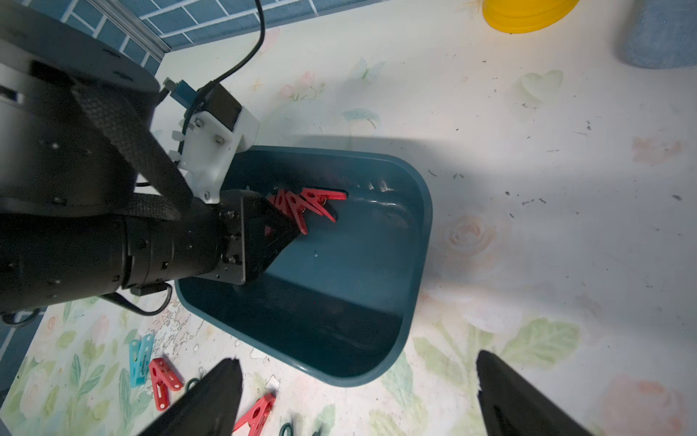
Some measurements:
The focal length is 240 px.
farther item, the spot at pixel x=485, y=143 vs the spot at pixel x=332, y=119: the spot at pixel x=332, y=119
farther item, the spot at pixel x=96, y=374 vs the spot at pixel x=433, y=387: the spot at pixel x=96, y=374
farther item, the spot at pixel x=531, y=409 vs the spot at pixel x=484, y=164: the spot at pixel x=484, y=164
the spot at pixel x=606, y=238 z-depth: 188 mm
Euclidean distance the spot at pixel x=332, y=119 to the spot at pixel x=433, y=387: 299 mm
